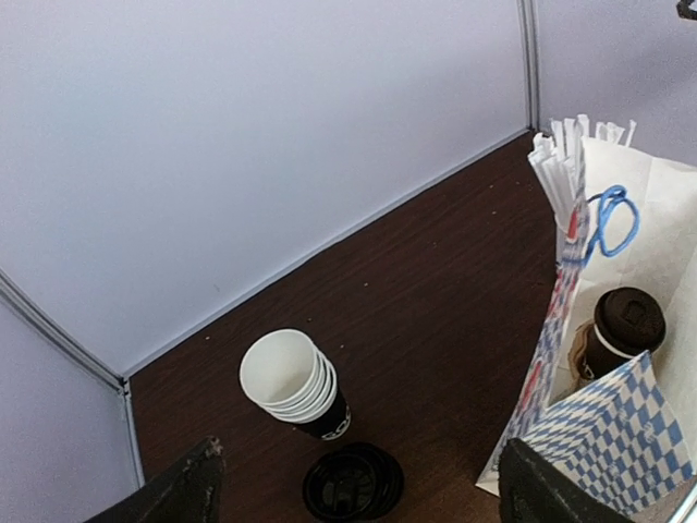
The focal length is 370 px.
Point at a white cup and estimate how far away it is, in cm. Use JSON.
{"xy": [279, 369], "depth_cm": 37.7}
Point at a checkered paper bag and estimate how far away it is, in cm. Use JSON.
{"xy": [621, 436], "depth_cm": 18.5}
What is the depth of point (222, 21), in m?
0.429
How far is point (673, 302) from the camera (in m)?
0.320
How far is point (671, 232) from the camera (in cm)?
28.0
